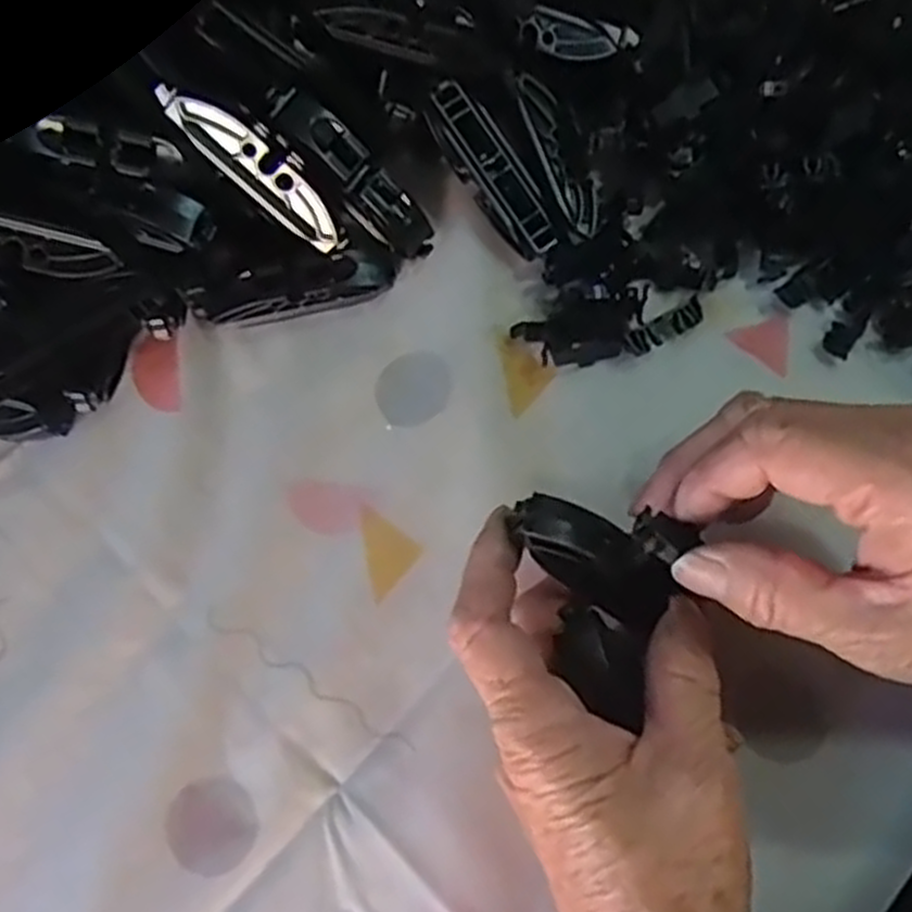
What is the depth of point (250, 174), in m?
0.31
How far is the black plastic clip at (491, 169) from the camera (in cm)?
34.8
